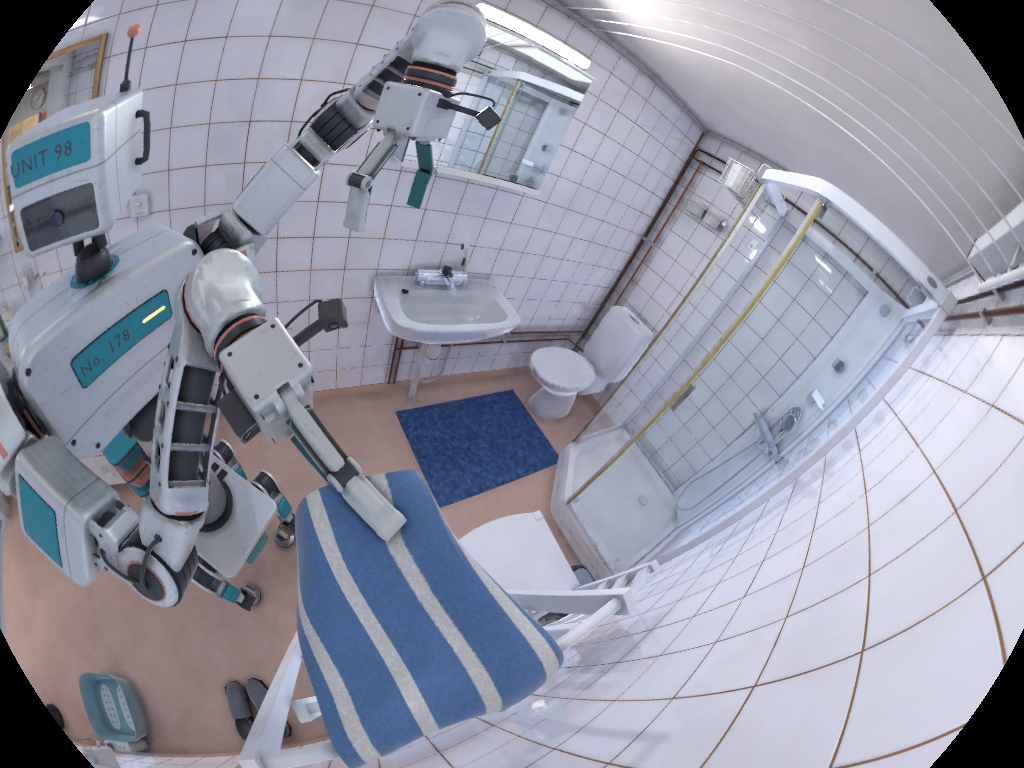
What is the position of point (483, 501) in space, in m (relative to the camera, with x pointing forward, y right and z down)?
(1.771, -0.154, 0.635)

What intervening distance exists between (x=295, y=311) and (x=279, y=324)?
1.377 metres

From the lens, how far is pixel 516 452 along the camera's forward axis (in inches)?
82.53

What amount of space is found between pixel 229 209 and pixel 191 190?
2.315ft

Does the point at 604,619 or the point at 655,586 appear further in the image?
the point at 655,586

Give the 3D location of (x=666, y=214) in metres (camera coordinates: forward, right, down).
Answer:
(1.941, 1.037, -1.137)

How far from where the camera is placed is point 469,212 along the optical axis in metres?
1.412

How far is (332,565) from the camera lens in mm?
217

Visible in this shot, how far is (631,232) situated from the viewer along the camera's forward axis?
202.5cm

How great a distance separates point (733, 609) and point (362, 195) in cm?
93.0

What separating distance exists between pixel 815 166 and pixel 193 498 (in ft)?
7.049

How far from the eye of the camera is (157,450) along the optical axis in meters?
0.215

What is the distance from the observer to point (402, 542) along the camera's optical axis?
0.256 meters

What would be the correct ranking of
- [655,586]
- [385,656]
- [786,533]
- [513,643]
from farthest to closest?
[655,586], [786,533], [513,643], [385,656]

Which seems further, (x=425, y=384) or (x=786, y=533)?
(x=425, y=384)

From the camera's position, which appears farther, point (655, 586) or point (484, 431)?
point (484, 431)

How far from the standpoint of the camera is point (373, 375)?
73.99 inches

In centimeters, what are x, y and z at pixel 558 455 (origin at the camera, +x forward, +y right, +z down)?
(221.1, 30.7, 47.2)

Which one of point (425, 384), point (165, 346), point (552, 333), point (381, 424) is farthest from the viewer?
point (552, 333)

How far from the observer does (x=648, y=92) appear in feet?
3.984

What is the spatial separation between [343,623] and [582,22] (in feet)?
6.024

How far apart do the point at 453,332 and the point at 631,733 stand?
1.343 meters

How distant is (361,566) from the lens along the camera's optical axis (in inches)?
9.04
